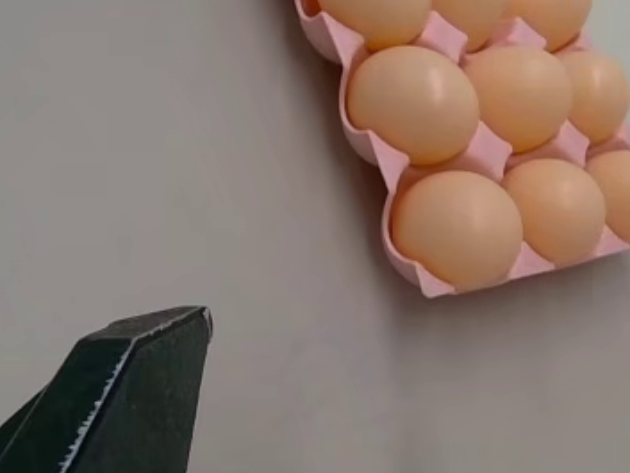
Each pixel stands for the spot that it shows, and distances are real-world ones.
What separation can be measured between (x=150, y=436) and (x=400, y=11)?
194 mm

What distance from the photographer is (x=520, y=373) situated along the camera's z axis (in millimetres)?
235

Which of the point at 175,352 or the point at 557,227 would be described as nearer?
the point at 175,352

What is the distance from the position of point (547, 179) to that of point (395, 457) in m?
0.113

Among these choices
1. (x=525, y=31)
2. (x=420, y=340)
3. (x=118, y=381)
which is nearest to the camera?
(x=118, y=381)

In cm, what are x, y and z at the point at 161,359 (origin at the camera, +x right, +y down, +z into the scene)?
(-1.8, 1.4, 8.3)

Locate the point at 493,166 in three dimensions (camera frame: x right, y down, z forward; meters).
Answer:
(0.062, -0.024, 0.244)

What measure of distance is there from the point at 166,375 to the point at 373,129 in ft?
0.515

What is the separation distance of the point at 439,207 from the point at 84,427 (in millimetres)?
167

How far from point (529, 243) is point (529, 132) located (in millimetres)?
43

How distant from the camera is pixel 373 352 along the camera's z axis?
21.5cm

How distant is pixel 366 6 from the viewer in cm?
23.7

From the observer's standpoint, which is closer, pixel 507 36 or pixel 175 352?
pixel 175 352

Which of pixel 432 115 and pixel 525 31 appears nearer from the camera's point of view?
pixel 432 115

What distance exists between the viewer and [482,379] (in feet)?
0.745

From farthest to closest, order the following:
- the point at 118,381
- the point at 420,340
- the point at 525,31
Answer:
the point at 525,31, the point at 420,340, the point at 118,381

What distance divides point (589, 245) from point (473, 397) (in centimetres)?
7.3

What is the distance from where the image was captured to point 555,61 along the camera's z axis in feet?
0.850

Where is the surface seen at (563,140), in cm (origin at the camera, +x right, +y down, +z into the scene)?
(9.4, -3.7, 26.4)

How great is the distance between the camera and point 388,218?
0.228 meters

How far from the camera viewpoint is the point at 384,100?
0.744ft

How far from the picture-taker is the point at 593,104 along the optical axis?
27.4 centimetres

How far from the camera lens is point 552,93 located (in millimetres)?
255
